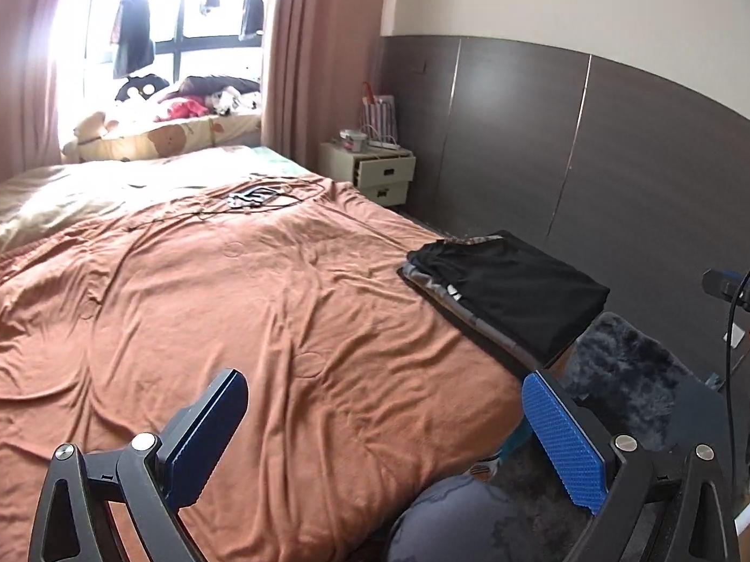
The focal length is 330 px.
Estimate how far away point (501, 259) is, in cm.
63.6
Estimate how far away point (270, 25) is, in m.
1.23
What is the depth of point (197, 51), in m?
1.56
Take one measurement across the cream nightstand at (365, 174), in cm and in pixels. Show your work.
True size ≈ 53.3 cm
Edge pixels: (318, 171), (412, 178)
Apparent size = sqrt((412 - 318)^2 + (178 - 171)^2) = 94 px
